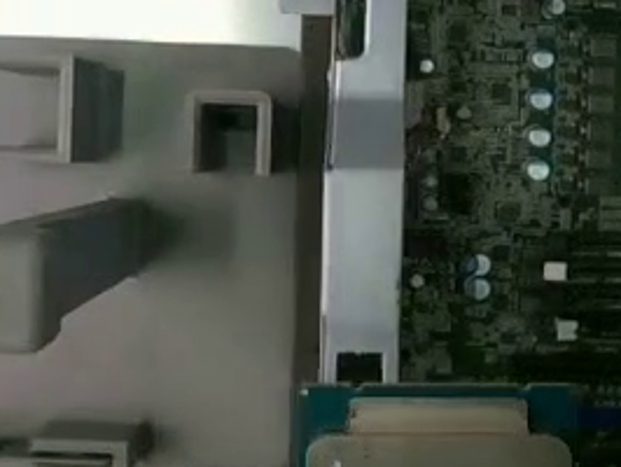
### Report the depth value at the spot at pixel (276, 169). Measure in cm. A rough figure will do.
About 36cm.

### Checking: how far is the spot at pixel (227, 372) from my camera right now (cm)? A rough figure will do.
About 37cm.

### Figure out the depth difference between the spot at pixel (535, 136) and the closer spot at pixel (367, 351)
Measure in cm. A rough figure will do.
About 13cm.

